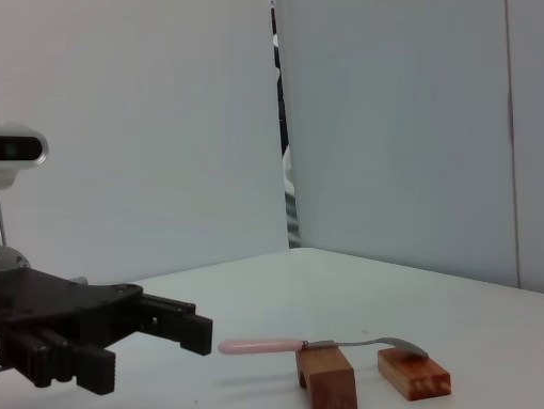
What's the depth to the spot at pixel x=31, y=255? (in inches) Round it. I'd estimate 33 in.
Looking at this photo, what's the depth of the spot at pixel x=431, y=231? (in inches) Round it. The spot at pixel x=431, y=231 sits about 31 in away.
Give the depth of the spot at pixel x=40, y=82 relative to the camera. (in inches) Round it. The camera is 33 in from the spot at pixel x=40, y=82.
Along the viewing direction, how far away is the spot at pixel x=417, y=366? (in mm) Estimated at 457 mm.
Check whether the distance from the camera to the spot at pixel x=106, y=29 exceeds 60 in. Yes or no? no
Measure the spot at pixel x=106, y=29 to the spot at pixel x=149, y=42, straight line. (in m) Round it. Around 0.06 m.
